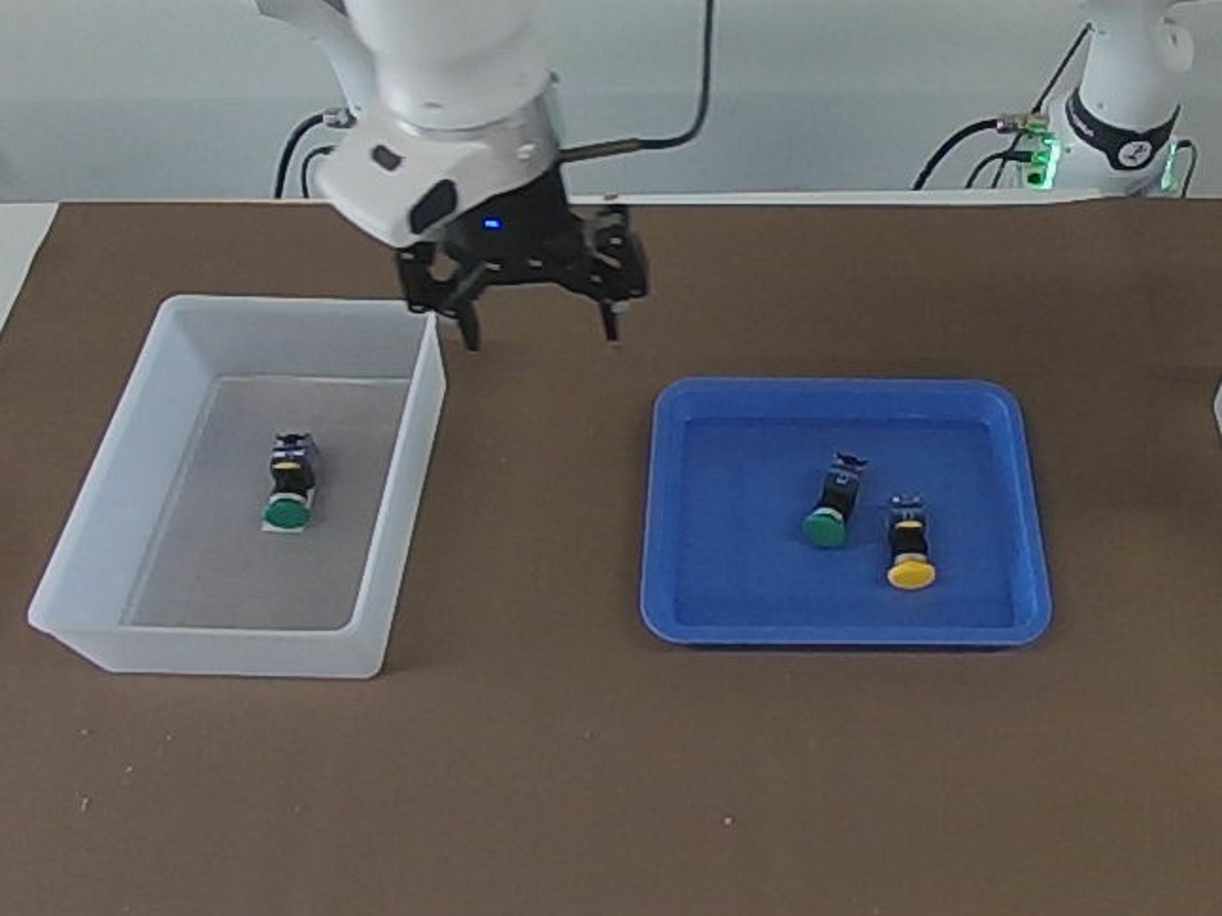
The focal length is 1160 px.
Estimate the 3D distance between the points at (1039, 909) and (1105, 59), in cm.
86.3
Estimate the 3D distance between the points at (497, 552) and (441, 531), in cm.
5.5
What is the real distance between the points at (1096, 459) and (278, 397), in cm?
75.8
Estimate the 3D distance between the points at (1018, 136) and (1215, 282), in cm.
37.4
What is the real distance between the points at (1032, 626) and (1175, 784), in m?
0.16
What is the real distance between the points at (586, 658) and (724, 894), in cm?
21.5
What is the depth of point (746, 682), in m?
0.92
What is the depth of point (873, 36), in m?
1.83
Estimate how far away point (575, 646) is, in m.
0.94
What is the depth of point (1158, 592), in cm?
98.0
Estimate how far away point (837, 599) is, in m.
0.97
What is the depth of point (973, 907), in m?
0.83
